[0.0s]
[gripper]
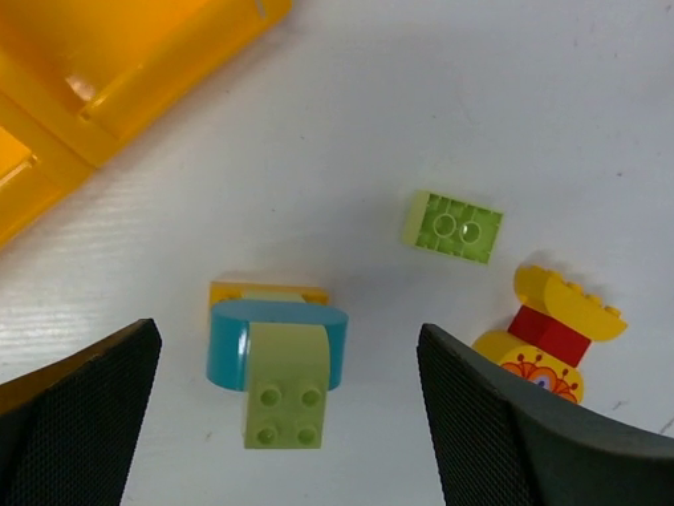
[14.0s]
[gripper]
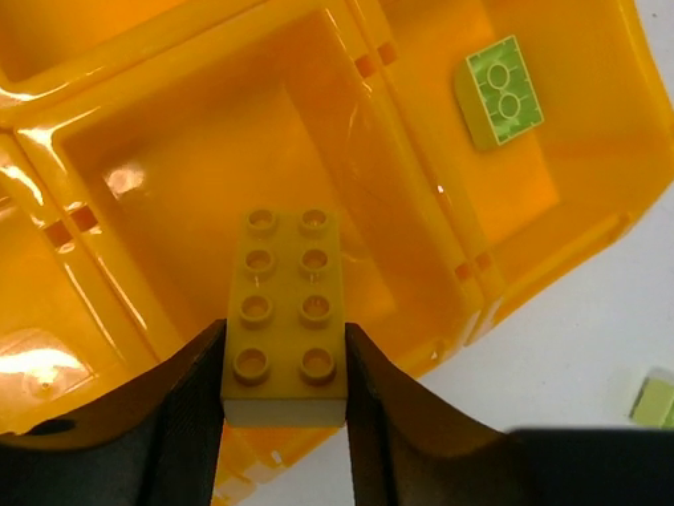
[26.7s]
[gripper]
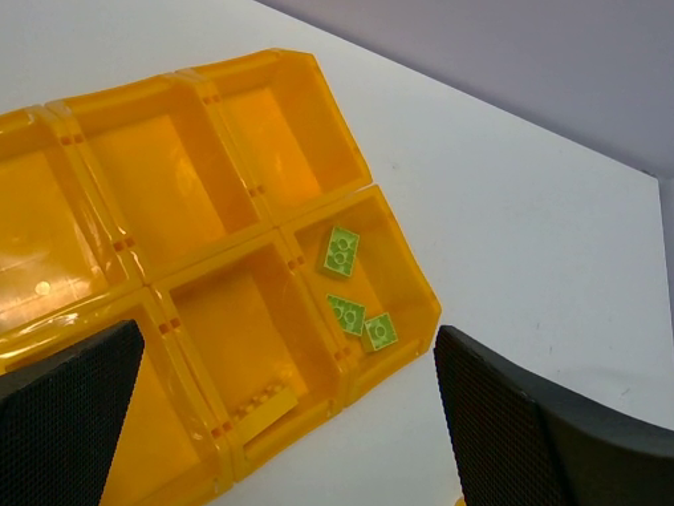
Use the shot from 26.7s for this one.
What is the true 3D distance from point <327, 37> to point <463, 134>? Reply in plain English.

The vector from point <327, 37> to point <463, 134> has a length of 21.6 cm.

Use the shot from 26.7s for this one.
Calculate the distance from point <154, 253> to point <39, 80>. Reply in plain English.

The straight-line distance between point <154, 253> and point <39, 80> is 18.6 cm.

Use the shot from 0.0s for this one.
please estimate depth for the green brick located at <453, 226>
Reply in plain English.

Looking through the camera, the green brick located at <453, 226> is about 29.0 cm away.

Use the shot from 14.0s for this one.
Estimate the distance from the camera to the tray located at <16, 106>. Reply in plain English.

From where the picture was taken, the tray located at <16, 106> is about 15.4 cm away.

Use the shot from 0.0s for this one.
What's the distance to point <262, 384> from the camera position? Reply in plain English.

The camera is separated from point <262, 384> by 20.1 cm.

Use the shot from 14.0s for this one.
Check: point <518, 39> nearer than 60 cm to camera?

Yes.

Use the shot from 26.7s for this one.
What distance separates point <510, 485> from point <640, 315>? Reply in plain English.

Point <510, 485> and point <640, 315> sit about 80.9 cm from each other.

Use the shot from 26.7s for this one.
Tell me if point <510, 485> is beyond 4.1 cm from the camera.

Yes.

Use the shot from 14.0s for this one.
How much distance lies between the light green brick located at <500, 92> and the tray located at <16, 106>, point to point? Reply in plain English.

The real-world distance between the light green brick located at <500, 92> and the tray located at <16, 106> is approximately 22.0 cm.

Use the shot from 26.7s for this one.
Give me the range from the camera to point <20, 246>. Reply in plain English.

Point <20, 246> is at a depth of 41.4 cm.

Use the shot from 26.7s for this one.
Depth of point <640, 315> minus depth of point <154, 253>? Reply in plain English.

Relative to the camera, point <640, 315> is deeper than point <154, 253> by 32.2 cm.

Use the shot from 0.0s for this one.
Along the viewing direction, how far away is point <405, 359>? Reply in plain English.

The distance from the camera to point <405, 359> is 31.7 cm.

